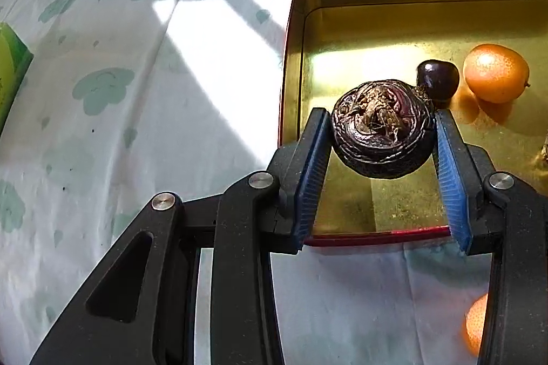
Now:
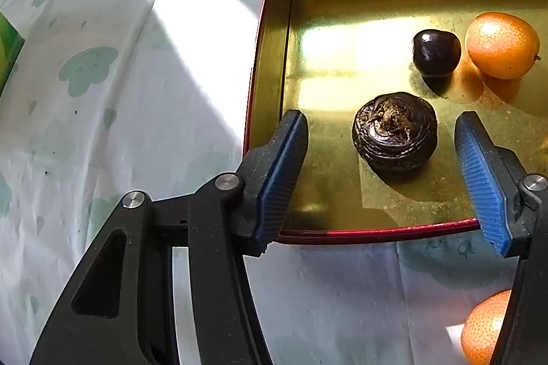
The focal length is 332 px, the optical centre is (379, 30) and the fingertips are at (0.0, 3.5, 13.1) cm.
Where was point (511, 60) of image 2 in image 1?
[503, 86]
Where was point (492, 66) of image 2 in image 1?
[487, 91]
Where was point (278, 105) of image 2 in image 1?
[296, 126]
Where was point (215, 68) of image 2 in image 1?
[233, 92]
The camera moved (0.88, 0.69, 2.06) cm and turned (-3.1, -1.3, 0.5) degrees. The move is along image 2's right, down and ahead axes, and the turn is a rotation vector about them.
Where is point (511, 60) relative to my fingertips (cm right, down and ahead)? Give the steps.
Same point in image 1: (503, 86)
Lens distortion: small
Corrected for the turn = (503, 86) rotated by (3.1, 1.3, -0.5) degrees = (511, 67)
Parallax in y = 67 - 60 = 7 px, too small to triangulate
Depth ~ 15.9 cm
Right of the camera ~ 6.7 cm
Down from the camera ~ 1.5 cm
From the fingertips = (right, down, depth) - fingertips = (6.7, 1.5, 15.9) - (0.0, 3.5, 13.1) = (6.7, -2.0, 2.8) cm
If I closed now, would that point be between the fingertips? no
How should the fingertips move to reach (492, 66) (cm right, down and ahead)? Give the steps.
Same point in image 1: (487, 91)
Lens distortion: small
Corrected for the turn = (487, 91) rotated by (3.1, 1.3, -0.5) degrees = (495, 72)
Parallax in y = 72 - 66 = 6 px, too small to triangulate
Depth ~ 16.3 cm
Right of the camera ~ 5.8 cm
Down from the camera ~ 1.8 cm
From the fingertips = (right, down, depth) - fingertips = (5.8, 1.8, 16.3) - (0.0, 3.5, 13.1) = (5.8, -1.7, 3.2) cm
If I closed now, would that point be between the fingertips? no
